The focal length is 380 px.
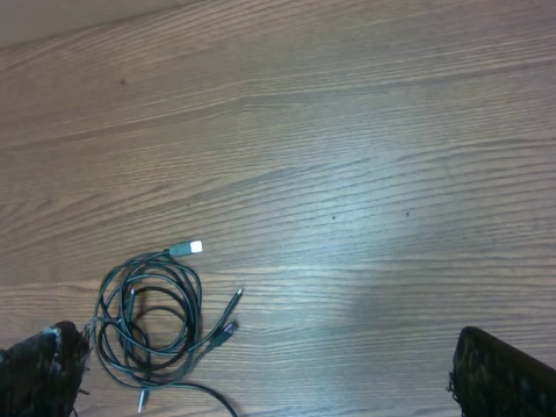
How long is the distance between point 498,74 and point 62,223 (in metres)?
0.598

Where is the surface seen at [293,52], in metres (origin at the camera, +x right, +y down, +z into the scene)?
(0.020, -0.202, 0.487)

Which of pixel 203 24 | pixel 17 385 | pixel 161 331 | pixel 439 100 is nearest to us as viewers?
pixel 17 385

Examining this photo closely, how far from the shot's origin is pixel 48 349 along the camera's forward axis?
0.079m

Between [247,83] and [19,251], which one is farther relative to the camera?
[19,251]

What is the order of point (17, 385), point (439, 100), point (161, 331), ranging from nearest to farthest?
point (17, 385)
point (439, 100)
point (161, 331)

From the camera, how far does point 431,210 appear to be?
0.430m

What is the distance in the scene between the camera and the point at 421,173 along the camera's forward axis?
437mm

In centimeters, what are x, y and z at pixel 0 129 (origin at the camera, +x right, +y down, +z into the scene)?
(-43.2, -12.3, 57.6)

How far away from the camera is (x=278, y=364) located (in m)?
0.448

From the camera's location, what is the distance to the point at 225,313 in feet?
1.520

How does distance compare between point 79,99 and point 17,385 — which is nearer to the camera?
point 17,385

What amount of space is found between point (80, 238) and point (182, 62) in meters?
0.285

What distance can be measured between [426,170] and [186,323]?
13.53 inches

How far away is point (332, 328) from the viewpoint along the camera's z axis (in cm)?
43.9

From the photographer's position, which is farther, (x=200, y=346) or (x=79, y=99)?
(x=79, y=99)

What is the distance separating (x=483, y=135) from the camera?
1.402 feet

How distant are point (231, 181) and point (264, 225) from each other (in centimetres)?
7.2

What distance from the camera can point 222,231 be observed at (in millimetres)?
481

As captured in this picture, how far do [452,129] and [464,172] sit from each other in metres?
0.052

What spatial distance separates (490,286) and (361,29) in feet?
1.114

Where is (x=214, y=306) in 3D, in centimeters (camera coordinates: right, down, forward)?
(-8.0, 12.2, 47.2)

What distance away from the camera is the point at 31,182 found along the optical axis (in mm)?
552
